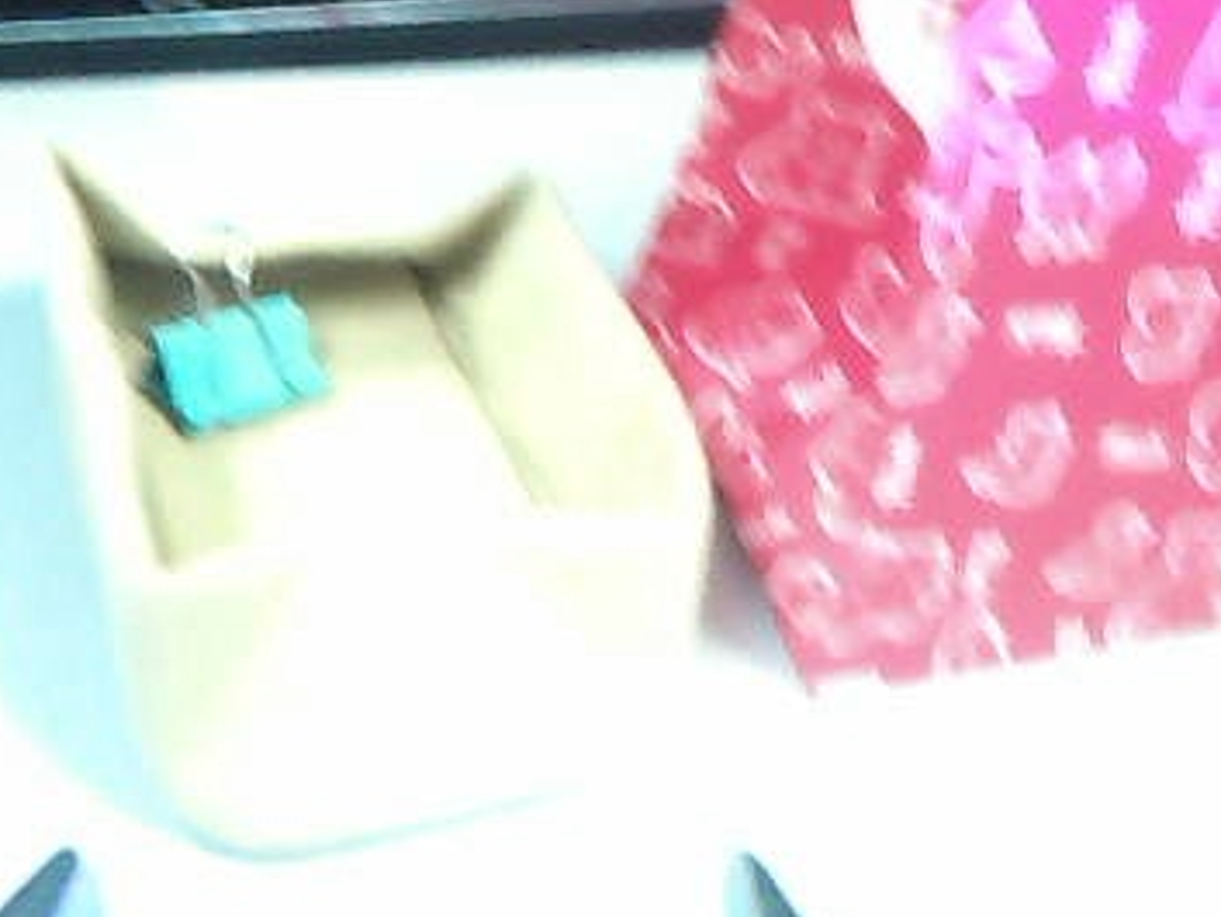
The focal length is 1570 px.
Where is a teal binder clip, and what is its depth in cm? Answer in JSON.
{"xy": [240, 361], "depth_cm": 31.8}
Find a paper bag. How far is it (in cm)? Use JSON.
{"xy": [1139, 257], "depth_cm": 25.9}
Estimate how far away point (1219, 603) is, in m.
0.32
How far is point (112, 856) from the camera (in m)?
0.24
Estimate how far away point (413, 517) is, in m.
0.30
